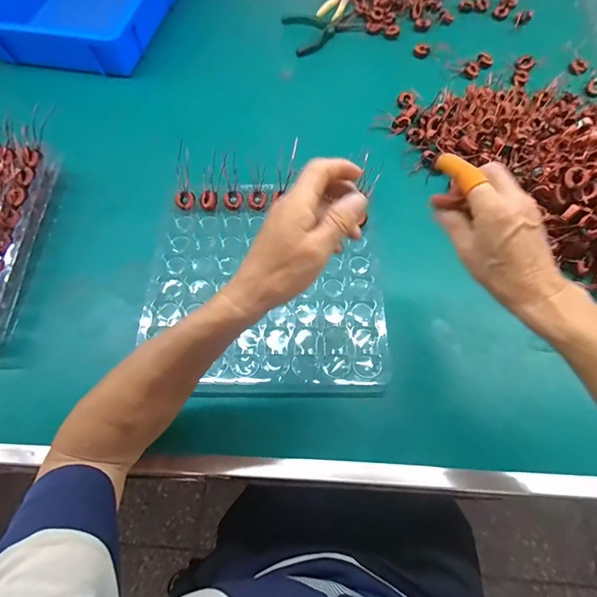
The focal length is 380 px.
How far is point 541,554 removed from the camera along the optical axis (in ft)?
3.121

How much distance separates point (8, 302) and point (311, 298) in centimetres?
36.0

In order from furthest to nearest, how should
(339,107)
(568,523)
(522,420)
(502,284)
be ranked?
1. (568,523)
2. (339,107)
3. (522,420)
4. (502,284)

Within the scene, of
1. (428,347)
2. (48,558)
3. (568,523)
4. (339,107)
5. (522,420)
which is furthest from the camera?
(568,523)

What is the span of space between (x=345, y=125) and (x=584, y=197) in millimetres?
398

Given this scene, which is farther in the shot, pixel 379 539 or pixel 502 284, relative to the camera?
pixel 379 539

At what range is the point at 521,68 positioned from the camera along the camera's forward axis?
0.651 metres

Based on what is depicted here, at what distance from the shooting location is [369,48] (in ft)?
2.285

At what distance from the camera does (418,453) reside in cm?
44.6

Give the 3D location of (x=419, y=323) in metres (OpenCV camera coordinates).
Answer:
(0.150, 0.031, 0.477)

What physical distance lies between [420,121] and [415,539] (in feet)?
1.896

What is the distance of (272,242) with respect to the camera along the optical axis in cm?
28.4

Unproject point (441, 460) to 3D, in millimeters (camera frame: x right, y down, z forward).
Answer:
(163, 184, 436)

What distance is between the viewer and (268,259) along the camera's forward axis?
0.284 m

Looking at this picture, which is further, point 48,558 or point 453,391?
point 453,391

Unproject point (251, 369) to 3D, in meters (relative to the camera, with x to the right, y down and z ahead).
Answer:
(-0.054, 0.081, 0.438)

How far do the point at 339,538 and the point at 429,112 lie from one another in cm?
60.5

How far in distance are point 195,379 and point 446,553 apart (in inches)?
14.55

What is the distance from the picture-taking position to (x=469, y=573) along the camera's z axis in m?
0.449

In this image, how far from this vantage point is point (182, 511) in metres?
0.991

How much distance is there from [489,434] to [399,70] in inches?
24.43

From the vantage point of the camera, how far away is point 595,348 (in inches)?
11.15

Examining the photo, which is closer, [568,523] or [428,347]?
[428,347]
